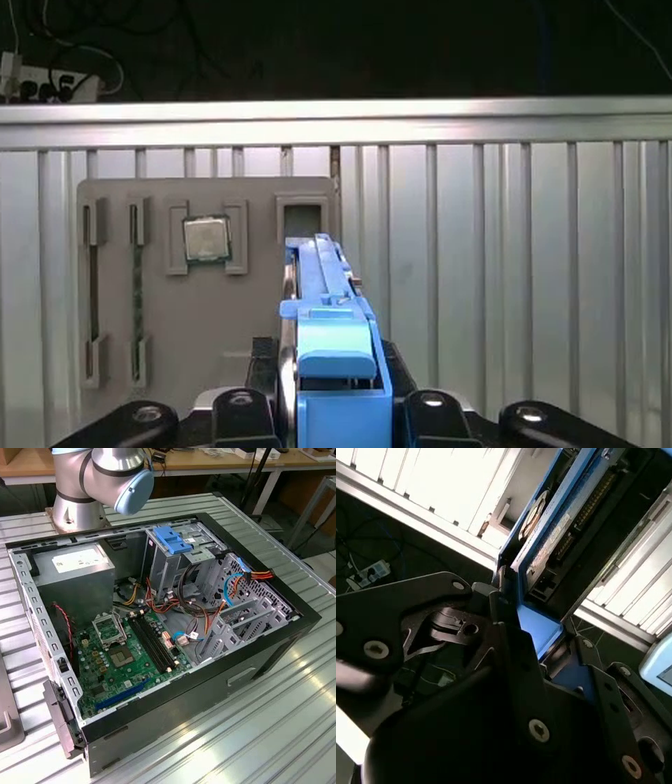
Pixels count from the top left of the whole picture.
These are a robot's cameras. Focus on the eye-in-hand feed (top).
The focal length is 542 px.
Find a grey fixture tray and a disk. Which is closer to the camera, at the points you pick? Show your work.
Grey fixture tray: at (199, 329), depth ≈ 43.6 cm
Disk: at (326, 276), depth ≈ 17.1 cm
Depths: 17.1 < 43.6
Closer to the camera: disk
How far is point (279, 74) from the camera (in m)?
1.274
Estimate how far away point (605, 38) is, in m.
1.301
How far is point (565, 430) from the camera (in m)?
0.102
